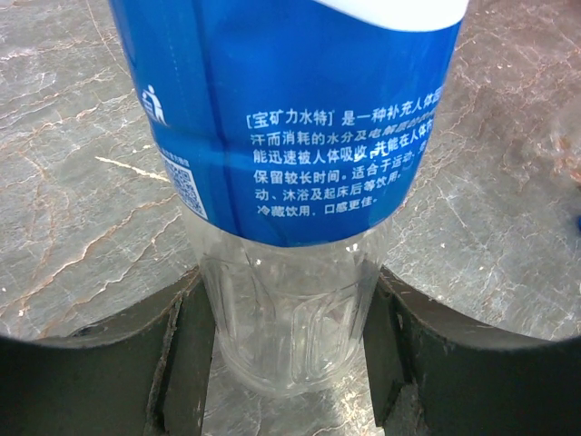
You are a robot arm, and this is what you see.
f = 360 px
[INFO] nearest to cam (the surface at (157, 269)|the surface at (452, 139)): the surface at (157, 269)
[INFO] camera-to-surface at (459, 113) distance: 266 millimeters
[INFO] range to the surface at (554, 185): 250 millimeters
[INFO] lens-to-surface at (300, 228) distance: 76 millimeters
[INFO] the surface at (31, 154) observed depth: 192 millimeters
